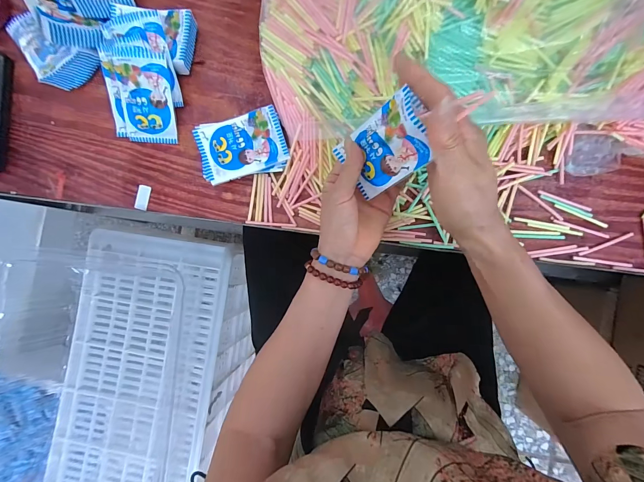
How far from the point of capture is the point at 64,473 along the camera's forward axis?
62.0 cm

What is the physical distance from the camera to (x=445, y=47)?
0.33 m

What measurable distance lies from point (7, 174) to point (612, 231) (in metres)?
0.79

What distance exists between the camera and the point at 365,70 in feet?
1.13

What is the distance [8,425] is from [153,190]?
85.0 centimetres

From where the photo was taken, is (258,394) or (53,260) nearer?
(258,394)

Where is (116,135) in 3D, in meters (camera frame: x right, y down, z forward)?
(-0.278, -0.143, 0.416)

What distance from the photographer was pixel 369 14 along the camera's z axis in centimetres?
33.2

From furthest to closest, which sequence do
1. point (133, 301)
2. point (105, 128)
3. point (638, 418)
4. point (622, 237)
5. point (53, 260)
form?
point (53, 260), point (133, 301), point (105, 128), point (622, 237), point (638, 418)

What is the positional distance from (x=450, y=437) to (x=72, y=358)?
28.40 inches

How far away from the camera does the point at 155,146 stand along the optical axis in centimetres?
41.1

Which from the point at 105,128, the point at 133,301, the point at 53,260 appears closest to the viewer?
the point at 105,128

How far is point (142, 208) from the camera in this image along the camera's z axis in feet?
1.34

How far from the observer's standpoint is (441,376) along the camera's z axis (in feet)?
1.36

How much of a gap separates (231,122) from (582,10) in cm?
38.7

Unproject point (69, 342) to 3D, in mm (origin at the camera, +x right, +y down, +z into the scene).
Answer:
(-522, 210, 636)

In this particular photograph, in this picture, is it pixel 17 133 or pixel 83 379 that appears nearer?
pixel 17 133

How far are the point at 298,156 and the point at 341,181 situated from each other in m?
0.10

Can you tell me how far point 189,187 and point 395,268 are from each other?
28.57 inches

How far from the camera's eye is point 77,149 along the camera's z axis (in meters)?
0.42

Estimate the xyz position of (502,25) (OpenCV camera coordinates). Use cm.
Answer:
(18.5, -22.1, 31.5)

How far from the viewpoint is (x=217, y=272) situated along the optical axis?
628mm

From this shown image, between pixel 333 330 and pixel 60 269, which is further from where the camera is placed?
pixel 60 269
